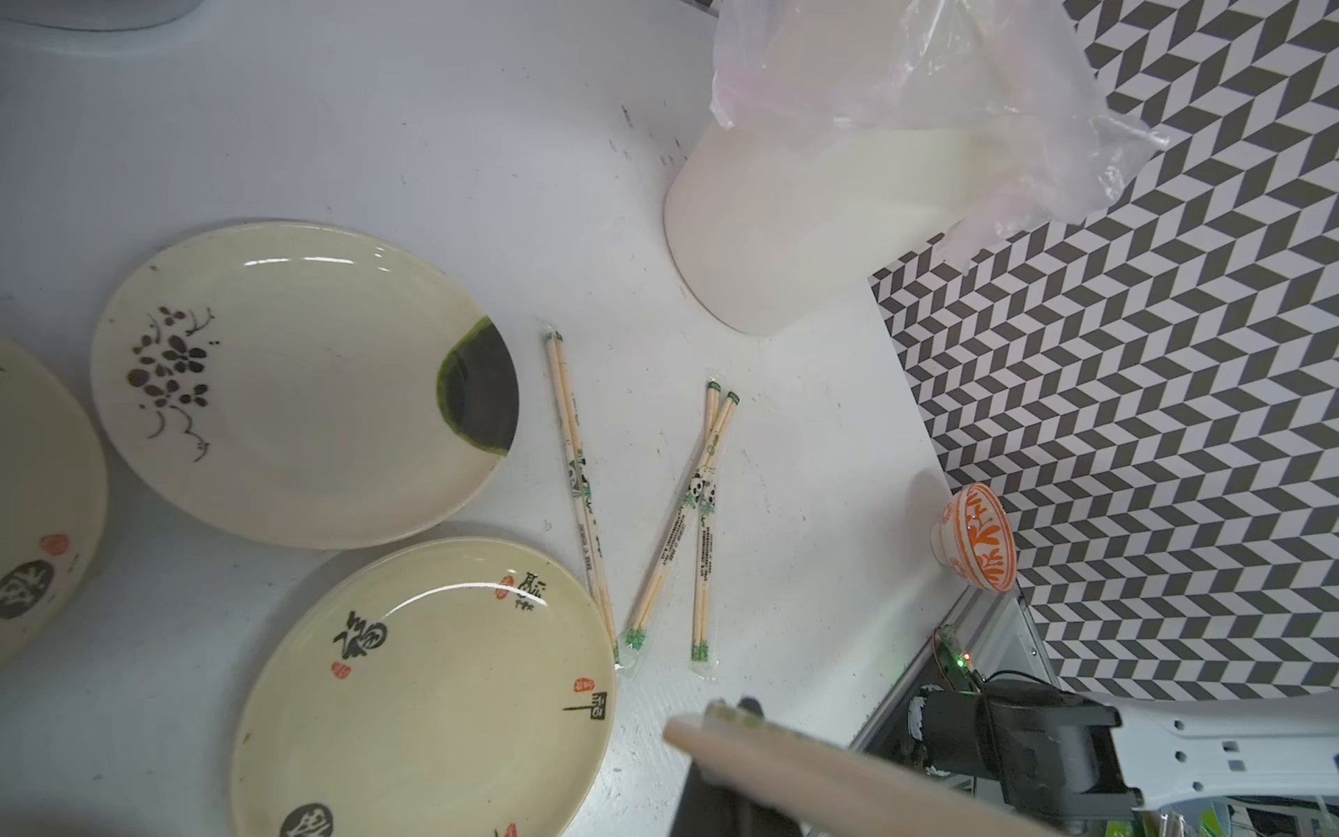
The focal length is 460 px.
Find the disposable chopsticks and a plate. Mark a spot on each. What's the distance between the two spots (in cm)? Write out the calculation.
Disposable chopsticks: at (832, 769), depth: about 6.8 cm
Plate: at (289, 434), depth: about 22.0 cm
Gap across the image: about 22.1 cm
Depth gap = 22.0 - 6.8 = 15.2 cm
Distance = sqrt(gap across the image^2 + depth gap^2) = sqrt(22.1^2 + 15.2^2) = 26.8 cm
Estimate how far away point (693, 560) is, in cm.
34.3
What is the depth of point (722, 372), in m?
0.413
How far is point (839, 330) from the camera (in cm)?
55.7
